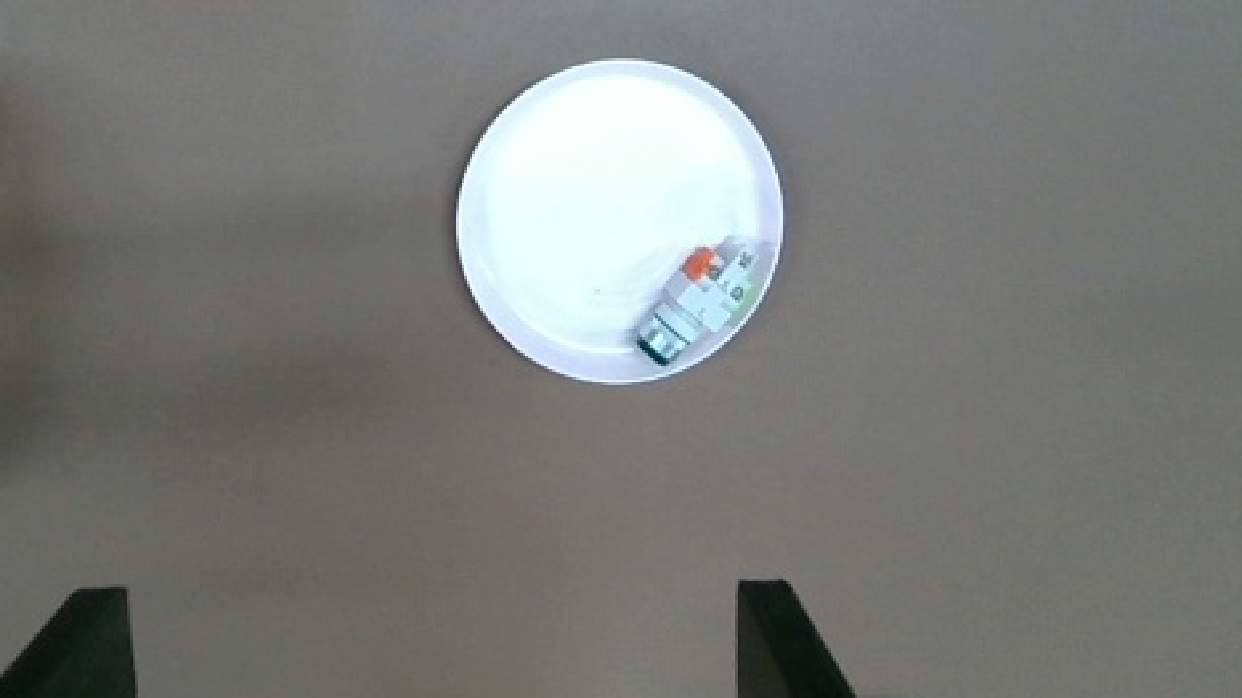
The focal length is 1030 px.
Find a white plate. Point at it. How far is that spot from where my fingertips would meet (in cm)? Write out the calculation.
Where the fingertips would meet: at (434, 603), depth: about 16.4 cm
White plate: at (622, 165), depth: about 59.0 cm
Forward = object depth - fingertip depth = 59.0 - 16.4 = 42.6 cm
Right of the fingertips: about 8.0 cm
Down from the fingertips: about -9.6 cm
Straight-line distance = sqrt(forward^2 + right^2 + down^2) = sqrt(42.6^2 + 8.0^2 + (-9.6)^2) = 44.4 cm
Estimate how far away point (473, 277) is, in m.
0.58
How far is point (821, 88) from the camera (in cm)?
58.9
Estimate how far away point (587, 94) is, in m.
0.58
